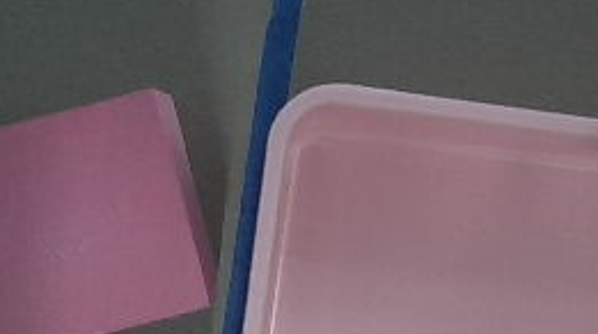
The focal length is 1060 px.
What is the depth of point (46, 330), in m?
0.281
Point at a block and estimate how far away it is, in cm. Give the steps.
Pixel: (76, 211)
Opposite edges: (49, 114), (106, 333)
Apparent size = √((106 - 49)² + (333 - 114)²) = 226 px
True size ≈ 6.0 cm
Depth = focal length · true size / apparent size = 1060 · 6.0 / 226 = 28.1 cm
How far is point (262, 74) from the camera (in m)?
0.334
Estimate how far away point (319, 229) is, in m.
0.339
